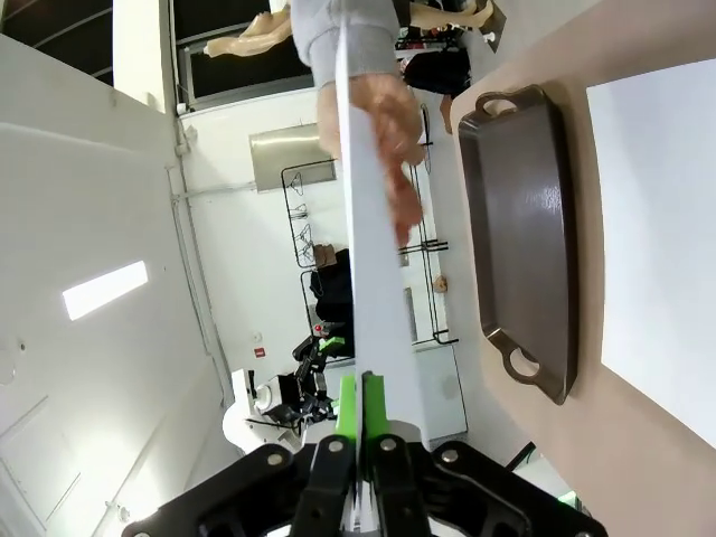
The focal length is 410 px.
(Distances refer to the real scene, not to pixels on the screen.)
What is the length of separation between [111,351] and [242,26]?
12.135 ft

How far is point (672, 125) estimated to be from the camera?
0.753ft

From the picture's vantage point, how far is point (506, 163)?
1.777 feet

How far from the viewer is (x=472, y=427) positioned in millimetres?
4226

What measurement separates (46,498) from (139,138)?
300.4 centimetres

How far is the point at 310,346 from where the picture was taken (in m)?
0.647

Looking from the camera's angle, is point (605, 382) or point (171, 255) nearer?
point (605, 382)

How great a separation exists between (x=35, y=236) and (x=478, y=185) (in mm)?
2272

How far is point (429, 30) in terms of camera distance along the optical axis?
2440 mm

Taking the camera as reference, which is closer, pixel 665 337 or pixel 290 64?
pixel 665 337

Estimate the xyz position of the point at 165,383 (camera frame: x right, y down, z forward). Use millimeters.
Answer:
(-1632, 853, 3030)

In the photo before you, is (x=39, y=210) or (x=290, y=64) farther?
(x=290, y=64)

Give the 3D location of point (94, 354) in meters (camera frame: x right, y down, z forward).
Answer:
(-1.690, 0.464, 2.150)

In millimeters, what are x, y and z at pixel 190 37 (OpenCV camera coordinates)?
(-1974, -2830, 3803)

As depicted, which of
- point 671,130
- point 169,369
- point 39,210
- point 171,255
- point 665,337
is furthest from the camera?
point 171,255

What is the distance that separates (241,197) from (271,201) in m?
0.338

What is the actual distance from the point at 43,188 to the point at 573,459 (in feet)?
8.678

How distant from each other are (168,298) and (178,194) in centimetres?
117.1

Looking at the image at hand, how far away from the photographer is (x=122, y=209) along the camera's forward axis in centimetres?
276.9

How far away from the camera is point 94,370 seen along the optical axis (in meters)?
2.102

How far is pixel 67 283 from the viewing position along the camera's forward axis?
1.991 metres

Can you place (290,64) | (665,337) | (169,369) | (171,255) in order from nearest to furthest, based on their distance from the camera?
1. (665,337)
2. (169,369)
3. (171,255)
4. (290,64)

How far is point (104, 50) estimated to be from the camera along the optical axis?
11.259 ft
